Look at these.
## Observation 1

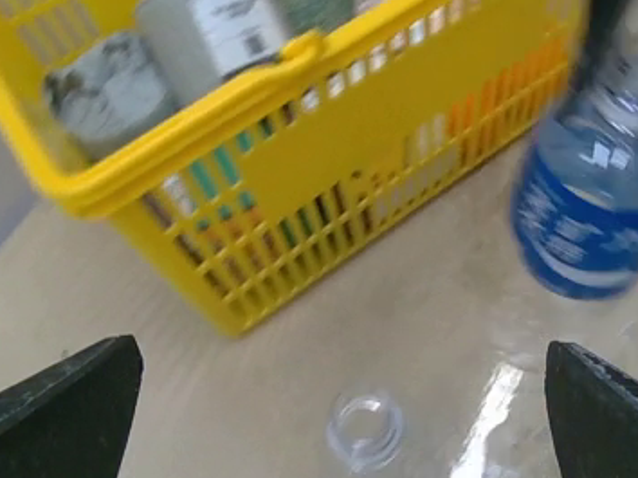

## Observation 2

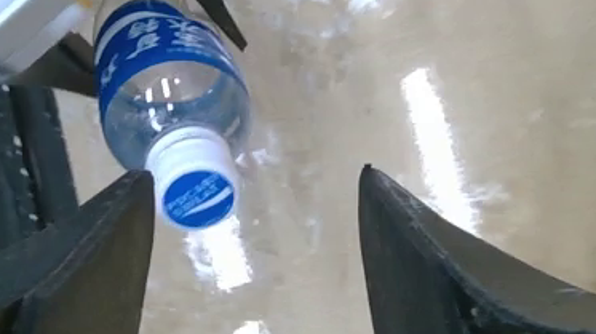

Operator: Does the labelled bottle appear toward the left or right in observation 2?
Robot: left
